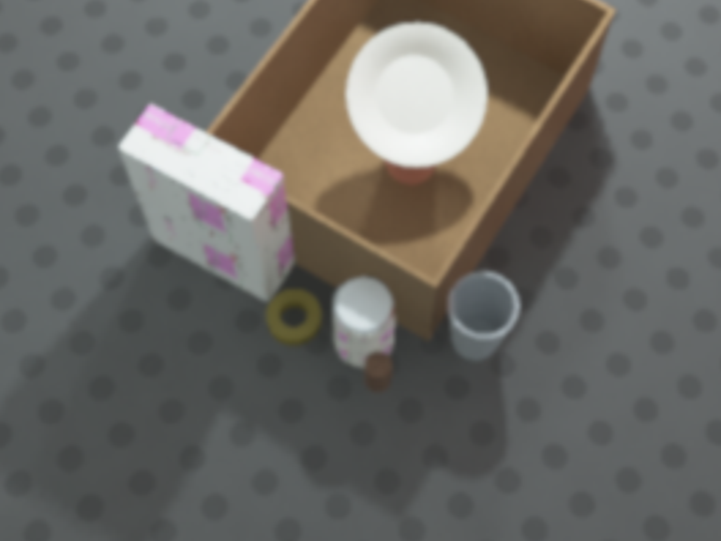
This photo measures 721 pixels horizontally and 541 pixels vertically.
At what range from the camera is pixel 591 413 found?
137.2 cm

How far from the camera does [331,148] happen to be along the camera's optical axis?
1.50 meters

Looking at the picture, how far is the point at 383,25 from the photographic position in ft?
5.13

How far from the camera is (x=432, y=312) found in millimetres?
1322

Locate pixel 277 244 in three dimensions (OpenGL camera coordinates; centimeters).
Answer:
(-9.0, 2.9, -133.7)

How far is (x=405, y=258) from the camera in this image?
1.44 m

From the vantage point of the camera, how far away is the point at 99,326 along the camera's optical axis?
4.639ft

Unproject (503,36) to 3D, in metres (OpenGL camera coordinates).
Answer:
(0.182, 0.297, -1.541)

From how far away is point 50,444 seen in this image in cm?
136.3

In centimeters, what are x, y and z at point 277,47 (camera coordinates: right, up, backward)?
(-9.2, 24.7, -135.6)

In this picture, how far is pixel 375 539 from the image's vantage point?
132.1 centimetres

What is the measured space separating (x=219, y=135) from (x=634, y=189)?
509 mm

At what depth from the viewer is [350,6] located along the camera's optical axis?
1.50 meters

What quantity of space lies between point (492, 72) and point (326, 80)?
21.1 cm
